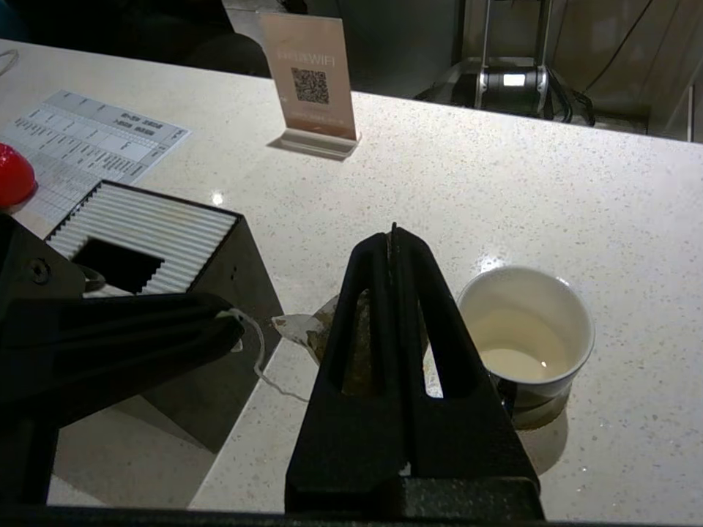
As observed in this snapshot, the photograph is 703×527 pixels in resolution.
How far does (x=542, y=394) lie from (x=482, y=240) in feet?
0.694

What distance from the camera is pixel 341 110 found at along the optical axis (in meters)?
0.559

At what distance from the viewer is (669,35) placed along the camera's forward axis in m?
1.458

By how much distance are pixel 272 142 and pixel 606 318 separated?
443mm

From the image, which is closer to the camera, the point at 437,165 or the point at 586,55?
the point at 437,165

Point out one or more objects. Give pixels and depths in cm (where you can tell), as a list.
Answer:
- WiFi sign [313,81]: 54.4 cm
- tea bag [317,330]
- printed sheet [94,143]: 66.9 cm

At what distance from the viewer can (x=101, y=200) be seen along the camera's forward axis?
0.362 meters

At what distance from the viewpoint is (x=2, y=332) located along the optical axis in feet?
0.439

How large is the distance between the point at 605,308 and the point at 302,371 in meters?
0.275

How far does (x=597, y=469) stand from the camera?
33.7 centimetres

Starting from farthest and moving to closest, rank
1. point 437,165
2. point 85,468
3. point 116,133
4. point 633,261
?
point 116,133 → point 437,165 → point 633,261 → point 85,468

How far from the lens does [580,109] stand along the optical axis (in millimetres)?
1503

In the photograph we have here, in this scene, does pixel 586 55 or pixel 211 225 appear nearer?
pixel 211 225

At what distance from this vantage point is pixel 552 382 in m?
0.287

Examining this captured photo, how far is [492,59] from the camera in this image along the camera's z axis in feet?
5.111

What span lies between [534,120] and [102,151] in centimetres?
58.0

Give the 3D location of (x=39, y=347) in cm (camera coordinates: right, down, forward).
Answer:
(-8.9, 2.4, 13.3)

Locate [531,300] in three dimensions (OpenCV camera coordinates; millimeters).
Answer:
(134, 28, 349)
